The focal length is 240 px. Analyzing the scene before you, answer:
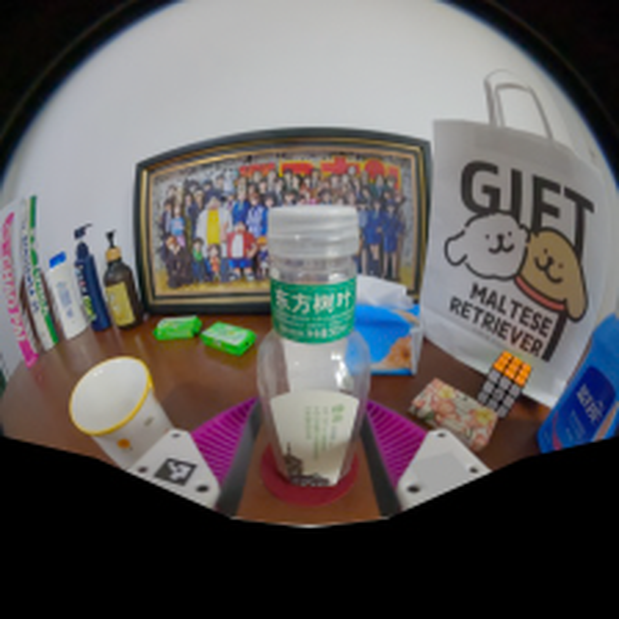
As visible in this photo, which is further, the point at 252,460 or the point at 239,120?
the point at 239,120

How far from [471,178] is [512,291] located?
15.4cm

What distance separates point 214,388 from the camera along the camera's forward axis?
0.275 m

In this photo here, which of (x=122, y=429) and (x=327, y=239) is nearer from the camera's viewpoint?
(x=327, y=239)

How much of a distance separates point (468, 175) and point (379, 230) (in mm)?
204

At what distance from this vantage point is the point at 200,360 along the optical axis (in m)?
0.322

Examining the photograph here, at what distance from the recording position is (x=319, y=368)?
0.101 m

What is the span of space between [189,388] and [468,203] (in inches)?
17.17

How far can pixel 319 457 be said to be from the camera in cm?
11.9

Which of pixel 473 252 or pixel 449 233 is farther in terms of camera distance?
pixel 449 233

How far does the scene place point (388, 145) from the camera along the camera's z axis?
1.157 ft

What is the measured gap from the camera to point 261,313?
0.447 meters

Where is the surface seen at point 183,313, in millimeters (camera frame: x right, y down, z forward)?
(-258, 11, 442)

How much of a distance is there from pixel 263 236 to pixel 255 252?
3.3cm

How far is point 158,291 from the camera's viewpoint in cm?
43.9

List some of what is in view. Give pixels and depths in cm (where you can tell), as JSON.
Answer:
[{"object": "white paper cup", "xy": [117, 404], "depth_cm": 16.9}, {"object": "puzzle cube", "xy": [504, 371], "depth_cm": 19.9}, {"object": "clear plastic bottle", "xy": [313, 346]}, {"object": "blue box", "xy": [587, 402]}, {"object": "reddish-brown table", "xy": [70, 388]}, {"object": "white gift bag", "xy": [526, 250]}]

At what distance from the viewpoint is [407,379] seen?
0.285 meters

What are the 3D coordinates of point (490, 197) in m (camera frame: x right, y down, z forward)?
(0.224, -0.138, 0.211)
